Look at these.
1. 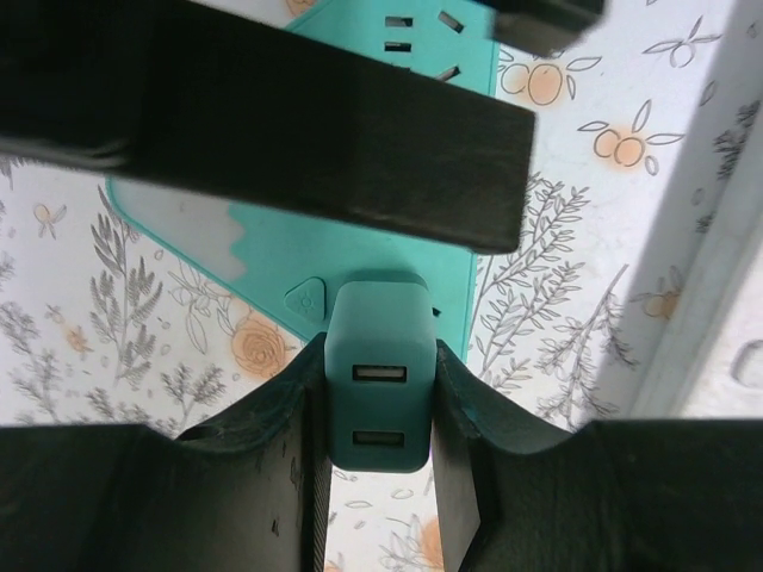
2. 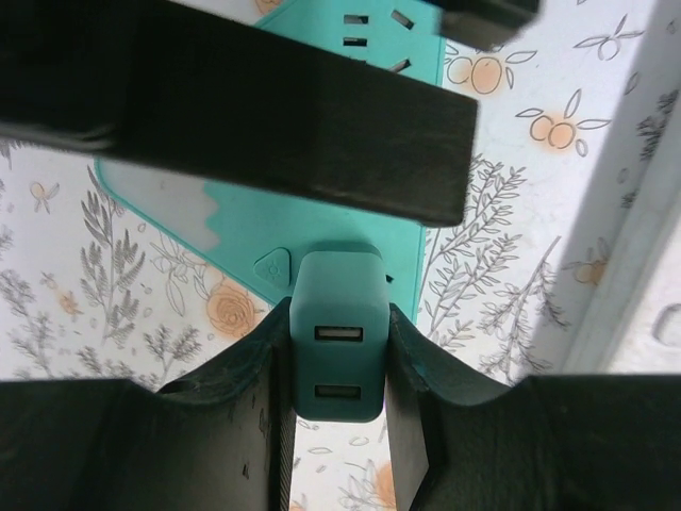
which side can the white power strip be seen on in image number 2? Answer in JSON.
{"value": "right"}
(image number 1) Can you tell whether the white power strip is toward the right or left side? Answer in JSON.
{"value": "right"}
